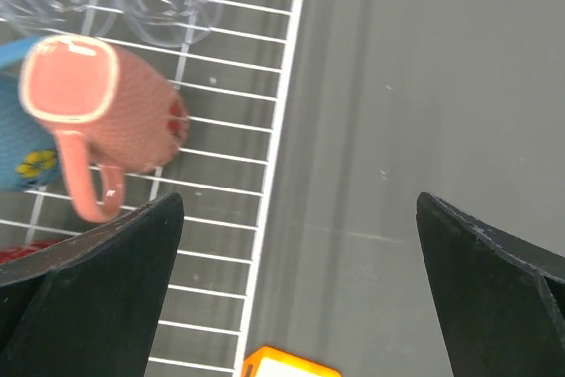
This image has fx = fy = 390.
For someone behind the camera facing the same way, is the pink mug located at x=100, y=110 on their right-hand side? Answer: no
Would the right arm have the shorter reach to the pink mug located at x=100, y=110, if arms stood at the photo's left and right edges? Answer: no
